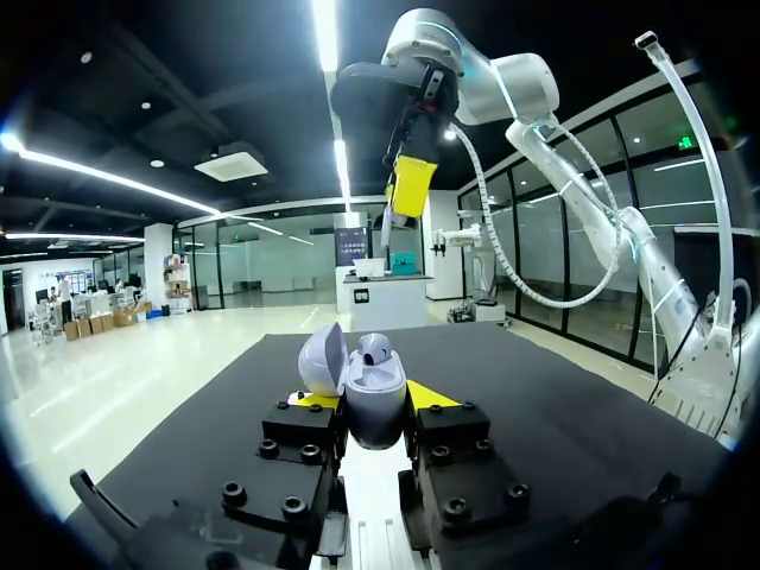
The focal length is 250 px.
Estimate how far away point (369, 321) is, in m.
2.65
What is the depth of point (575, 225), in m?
2.15
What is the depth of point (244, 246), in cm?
460.8
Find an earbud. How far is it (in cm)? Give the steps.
Location: (373, 344)
Opposite edges: (359, 349), (391, 349)
Apparent span = 391 - 359 = 32 px
Physical span: about 1.5 cm
Depth = focal length * physical span / apparent span = 250 * 1.5 / 32 = 11.7 cm
